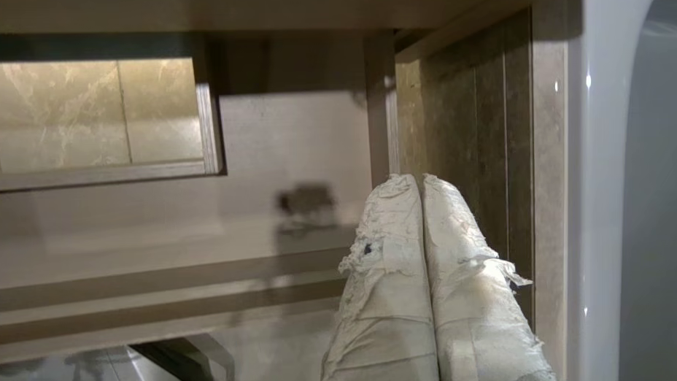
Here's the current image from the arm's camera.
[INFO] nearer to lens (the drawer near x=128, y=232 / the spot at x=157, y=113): drawer near x=128, y=232
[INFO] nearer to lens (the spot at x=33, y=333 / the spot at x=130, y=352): spot at x=33, y=333
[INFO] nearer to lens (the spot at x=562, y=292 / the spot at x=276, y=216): spot at x=562, y=292
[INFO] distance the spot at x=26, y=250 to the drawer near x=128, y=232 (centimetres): 14.8
